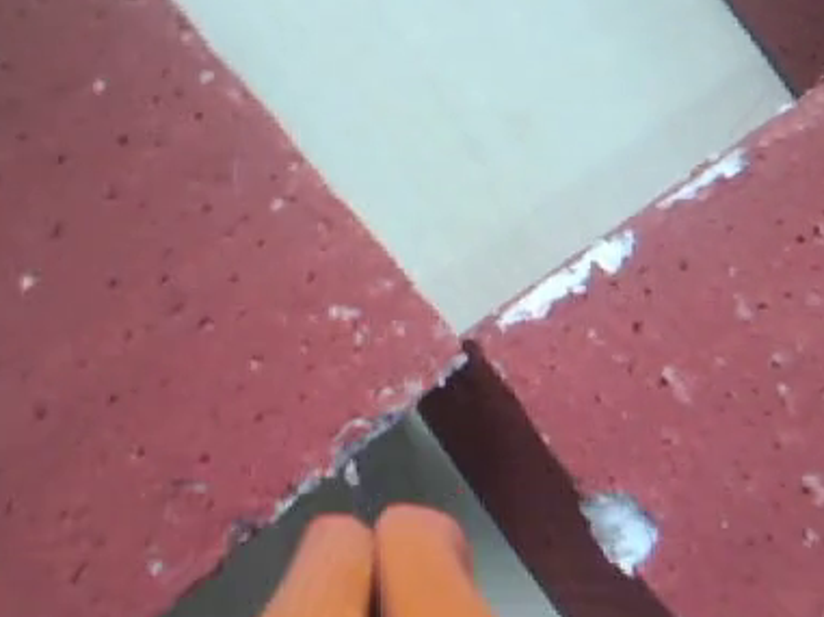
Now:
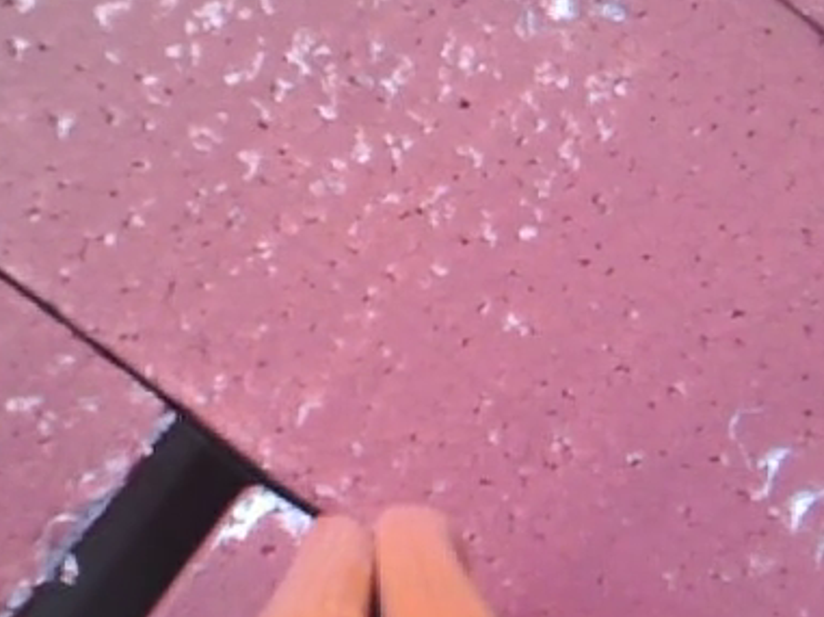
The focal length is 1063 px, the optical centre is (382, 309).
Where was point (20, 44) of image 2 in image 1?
[805, 527]
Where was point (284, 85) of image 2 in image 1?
out of view
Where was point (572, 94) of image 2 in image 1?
out of view
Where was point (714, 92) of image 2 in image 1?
out of view
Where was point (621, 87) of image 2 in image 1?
out of view
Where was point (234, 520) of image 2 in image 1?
out of view
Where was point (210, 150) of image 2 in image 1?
out of view
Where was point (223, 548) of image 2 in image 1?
out of view
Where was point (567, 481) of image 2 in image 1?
out of view
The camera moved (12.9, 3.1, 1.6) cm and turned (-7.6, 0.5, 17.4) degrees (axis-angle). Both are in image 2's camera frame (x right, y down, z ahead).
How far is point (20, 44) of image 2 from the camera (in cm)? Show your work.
Same point in image 1: (805, 527)
Lens distortion: small
Without the rotation = (805, 527) rotated by (7.6, -0.5, -17.4) degrees = (814, 253)
Shift in x = 814 - 20 = 794 px
Pixels from centre = 814 - 382 = 432 px
Depth = (focal length · move right - pixels from centre · move ahead) / shift = (1063 · 12.9 - 432 · 1.6) / 794 = (13712.7 - 691.2) / 794 = 13021.5 / 794 = 16.4 cm
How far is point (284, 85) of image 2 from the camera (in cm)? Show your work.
Same point in image 1: out of view, so can't triangulate
Depth ≈ 17.2 cm
